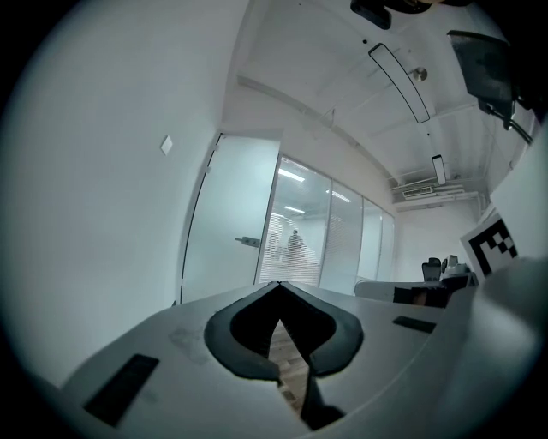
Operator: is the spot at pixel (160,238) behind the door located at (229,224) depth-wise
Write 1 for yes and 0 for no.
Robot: 0
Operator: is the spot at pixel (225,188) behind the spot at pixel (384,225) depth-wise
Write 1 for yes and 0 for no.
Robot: 0
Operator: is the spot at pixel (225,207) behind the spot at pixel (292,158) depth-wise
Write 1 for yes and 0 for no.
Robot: 0
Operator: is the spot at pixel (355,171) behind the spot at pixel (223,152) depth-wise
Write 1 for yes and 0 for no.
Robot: 1
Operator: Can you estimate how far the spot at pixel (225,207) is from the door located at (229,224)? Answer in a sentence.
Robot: A straight line from the door located at (229,224) to the spot at pixel (225,207) would be 0.18 m long.
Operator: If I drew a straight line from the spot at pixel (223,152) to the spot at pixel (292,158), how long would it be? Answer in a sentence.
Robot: In the real scene, the spot at pixel (223,152) and the spot at pixel (292,158) are separated by 1.07 m, point to point.
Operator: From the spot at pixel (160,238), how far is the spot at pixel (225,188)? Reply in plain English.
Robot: Straight-line distance, the spot at pixel (160,238) to the spot at pixel (225,188): 0.81 m.
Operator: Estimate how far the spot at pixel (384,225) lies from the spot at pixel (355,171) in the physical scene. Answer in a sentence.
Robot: The actual distance between the spot at pixel (355,171) and the spot at pixel (384,225) is close to 1.82 m.
